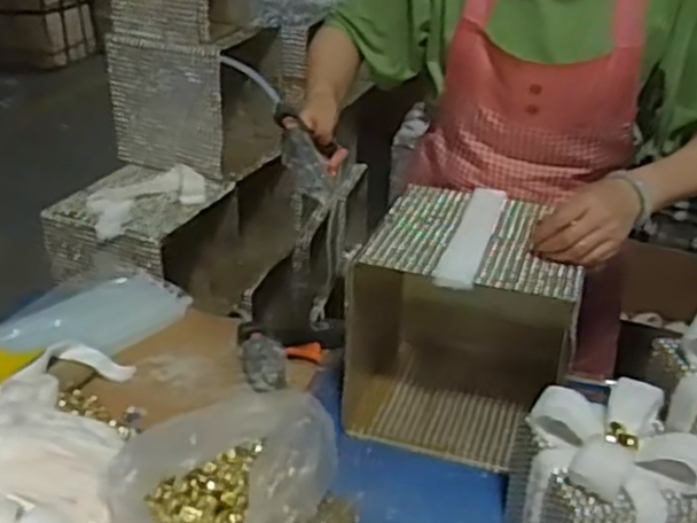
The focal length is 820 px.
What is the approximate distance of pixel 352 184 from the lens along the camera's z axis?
8.113 ft

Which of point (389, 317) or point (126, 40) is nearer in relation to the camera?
point (389, 317)

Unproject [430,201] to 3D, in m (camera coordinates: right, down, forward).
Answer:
(0.114, -0.084, 1.146)

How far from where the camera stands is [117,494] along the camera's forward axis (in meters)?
0.860

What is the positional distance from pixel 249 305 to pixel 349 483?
87.4cm

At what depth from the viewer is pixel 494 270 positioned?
97.0 centimetres

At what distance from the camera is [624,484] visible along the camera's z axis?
78.8cm

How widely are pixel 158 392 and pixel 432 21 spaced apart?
640 millimetres

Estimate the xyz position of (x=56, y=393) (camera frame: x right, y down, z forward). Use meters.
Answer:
(-0.374, 0.170, 1.053)

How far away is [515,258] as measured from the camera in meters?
1.001

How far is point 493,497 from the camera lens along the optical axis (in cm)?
99.8

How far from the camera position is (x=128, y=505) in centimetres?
85.8

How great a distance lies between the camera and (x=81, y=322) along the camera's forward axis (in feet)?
3.918

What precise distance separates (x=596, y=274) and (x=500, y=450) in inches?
14.12

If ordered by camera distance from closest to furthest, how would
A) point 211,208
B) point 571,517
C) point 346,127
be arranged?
point 571,517 → point 211,208 → point 346,127

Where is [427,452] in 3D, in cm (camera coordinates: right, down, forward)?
(10.3, 24.9, 107.4)

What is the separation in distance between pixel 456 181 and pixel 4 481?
711 mm

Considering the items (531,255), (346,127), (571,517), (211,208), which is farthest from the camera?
(346,127)

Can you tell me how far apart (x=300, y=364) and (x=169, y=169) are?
0.627 meters

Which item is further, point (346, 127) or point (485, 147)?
point (346, 127)

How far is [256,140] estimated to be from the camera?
1.731 metres

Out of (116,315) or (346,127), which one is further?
(346,127)

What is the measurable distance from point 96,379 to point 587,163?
0.739 metres
